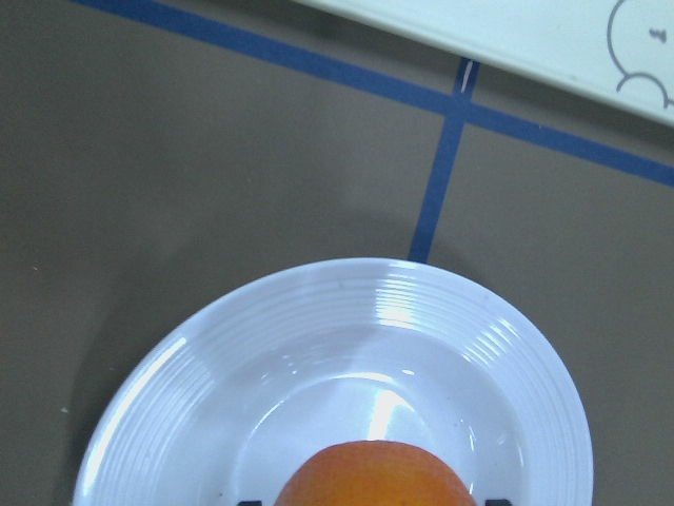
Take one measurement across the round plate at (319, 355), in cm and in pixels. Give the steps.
Real size ≈ 18.3 cm
Edges: (125, 382), (572, 382)
Apparent size = 572 - 125 = 447 px
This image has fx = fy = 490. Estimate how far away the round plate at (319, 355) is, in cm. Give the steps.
Depth = focal length × real size / apparent size = 490 × 18.3 / 447 = 20.1 cm
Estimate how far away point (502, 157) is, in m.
0.235
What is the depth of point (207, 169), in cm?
20.9
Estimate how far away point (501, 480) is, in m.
0.225
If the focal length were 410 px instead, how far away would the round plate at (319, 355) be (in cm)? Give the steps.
Depth = focal length × real size / apparent size = 410 × 18.3 / 447 = 16.8 cm
